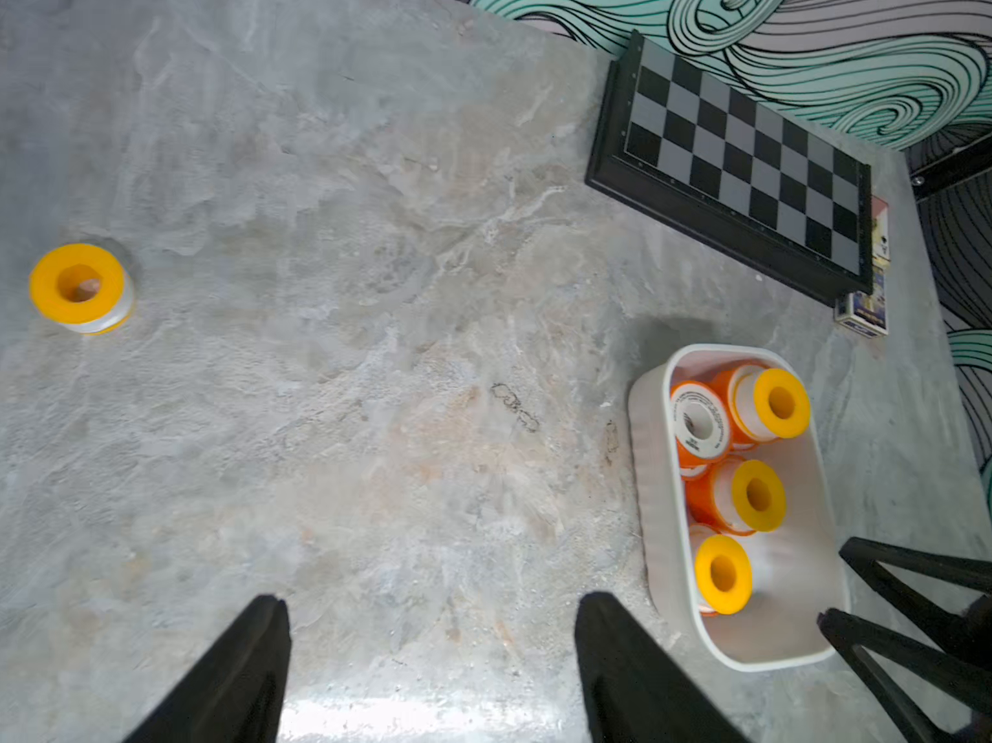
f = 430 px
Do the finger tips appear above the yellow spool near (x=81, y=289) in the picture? no
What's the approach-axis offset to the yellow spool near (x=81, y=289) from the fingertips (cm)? 26.4 centimetres
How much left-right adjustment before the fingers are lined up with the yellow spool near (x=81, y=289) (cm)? left by 27.5 centimetres
